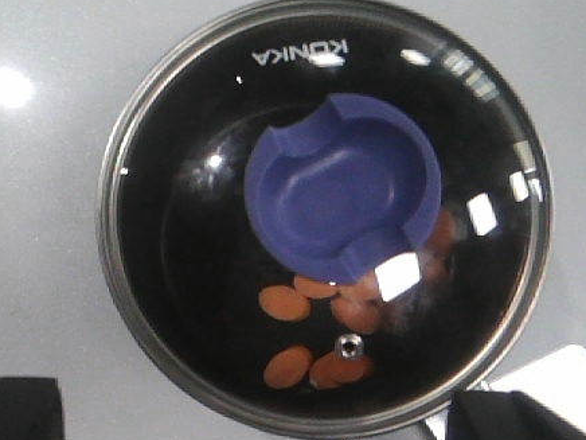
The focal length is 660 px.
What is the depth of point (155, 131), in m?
0.261
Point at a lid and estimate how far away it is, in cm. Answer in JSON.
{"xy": [325, 220], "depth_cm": 20.1}
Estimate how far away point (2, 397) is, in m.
0.100
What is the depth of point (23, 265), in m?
0.339
